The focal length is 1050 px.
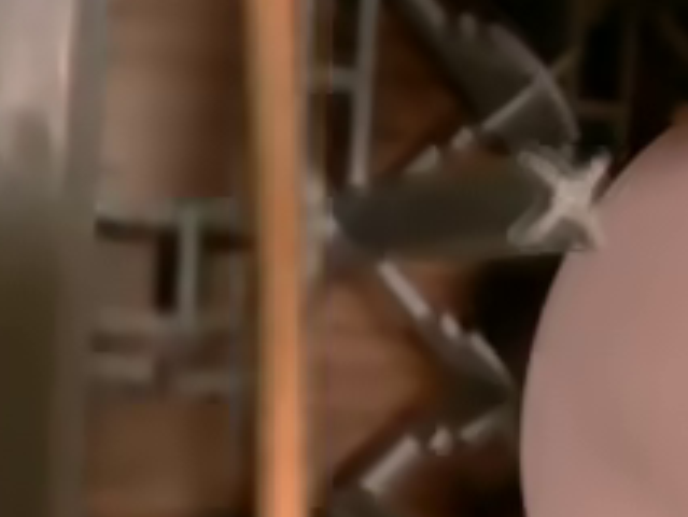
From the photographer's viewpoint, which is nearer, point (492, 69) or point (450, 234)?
point (450, 234)

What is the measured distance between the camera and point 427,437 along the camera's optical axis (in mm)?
196

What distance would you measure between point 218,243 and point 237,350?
0.020m

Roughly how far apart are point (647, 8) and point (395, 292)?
6.8cm

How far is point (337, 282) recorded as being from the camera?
195 millimetres

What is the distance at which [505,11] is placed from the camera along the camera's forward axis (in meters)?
0.191

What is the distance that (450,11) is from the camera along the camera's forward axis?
7.33 inches

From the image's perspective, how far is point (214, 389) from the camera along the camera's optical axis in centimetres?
18.8

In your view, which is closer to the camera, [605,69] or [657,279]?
[657,279]

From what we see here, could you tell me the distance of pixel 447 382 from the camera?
0.650 feet

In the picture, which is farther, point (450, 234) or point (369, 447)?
point (369, 447)

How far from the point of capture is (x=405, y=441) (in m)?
0.196

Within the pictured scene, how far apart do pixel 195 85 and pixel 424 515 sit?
0.091m

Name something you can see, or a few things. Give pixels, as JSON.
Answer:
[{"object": "chopstick", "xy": [269, 334]}]

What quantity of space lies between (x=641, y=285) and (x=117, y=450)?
3.77 inches

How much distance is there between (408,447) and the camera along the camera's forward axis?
0.196 metres

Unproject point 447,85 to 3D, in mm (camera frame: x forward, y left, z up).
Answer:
(191, -18, 30)

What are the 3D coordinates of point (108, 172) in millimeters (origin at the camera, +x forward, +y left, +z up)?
(184, 41, 15)
